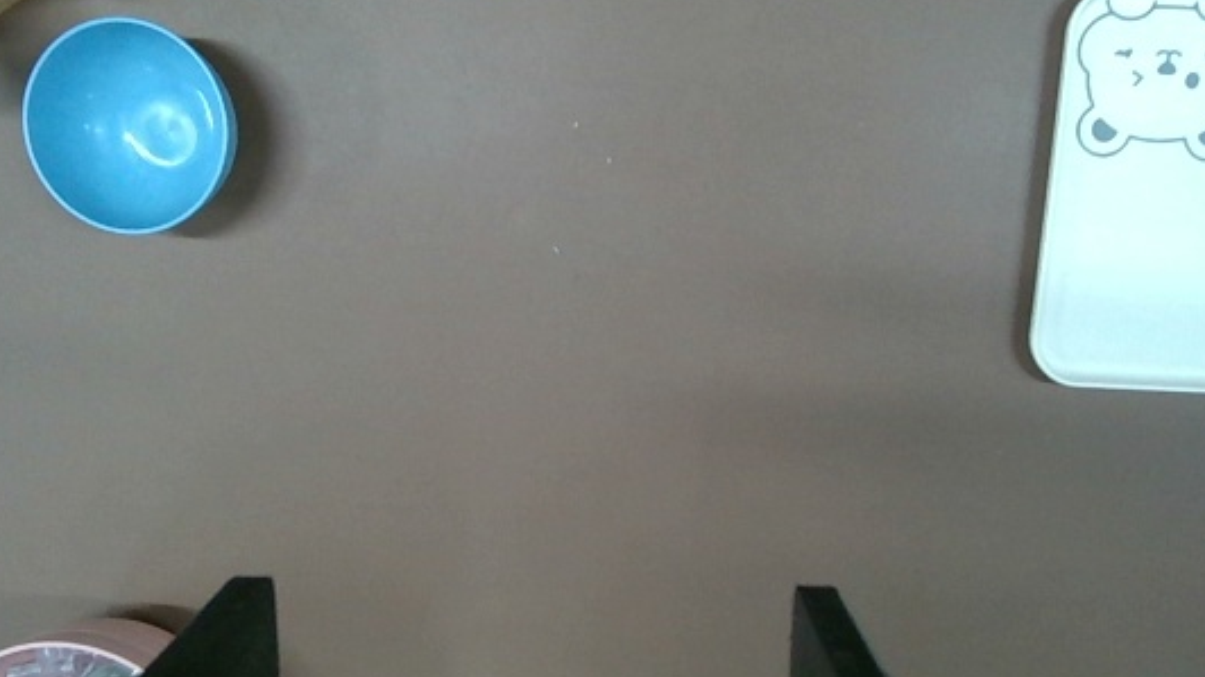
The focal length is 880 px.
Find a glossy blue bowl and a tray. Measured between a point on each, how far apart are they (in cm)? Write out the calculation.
Glossy blue bowl: pixel (127, 123), depth ≈ 58.7 cm
Tray: pixel (1176, 218), depth ≈ 58.1 cm
Gap in the image plane ≈ 70.5 cm
Depth gap = 58.7 − 58.1 = 0.6 cm
Straight-line distance = √(gap in the image plane² + depth gap²) = √(70.5² + 0.6²) = 70.5 cm
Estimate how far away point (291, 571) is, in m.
0.651
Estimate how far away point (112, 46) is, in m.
0.558
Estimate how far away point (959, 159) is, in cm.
58.5
